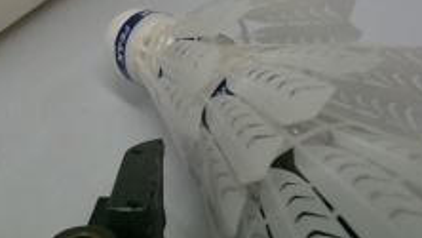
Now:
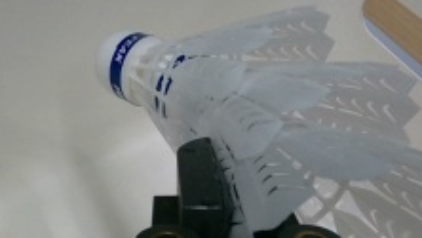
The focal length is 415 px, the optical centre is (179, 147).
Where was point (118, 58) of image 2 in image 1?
moved
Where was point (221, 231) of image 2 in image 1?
on the gripper
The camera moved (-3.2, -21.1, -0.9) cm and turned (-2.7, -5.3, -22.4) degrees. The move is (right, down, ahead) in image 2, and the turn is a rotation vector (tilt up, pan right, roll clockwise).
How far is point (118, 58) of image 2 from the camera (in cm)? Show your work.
In image 1: it moved, so can't triangulate
Estimated depth ≈ 14.2 cm
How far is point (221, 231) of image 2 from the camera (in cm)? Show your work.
In image 1: it moves with the camera, so can't triangulate
Estimated depth ≈ 8.0 cm
